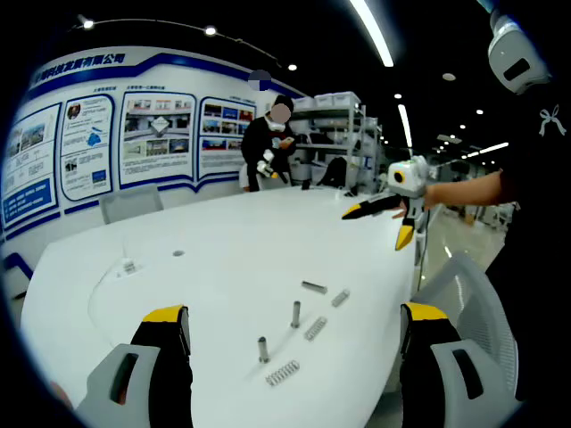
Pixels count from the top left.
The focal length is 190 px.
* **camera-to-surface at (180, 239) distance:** 0.6 m.
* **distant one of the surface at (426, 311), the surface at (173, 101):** The surface at (173, 101).
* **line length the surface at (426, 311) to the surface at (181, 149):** 2.5 m.
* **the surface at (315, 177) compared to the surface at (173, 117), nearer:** The surface at (173, 117).
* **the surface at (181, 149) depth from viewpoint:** 1.9 m.
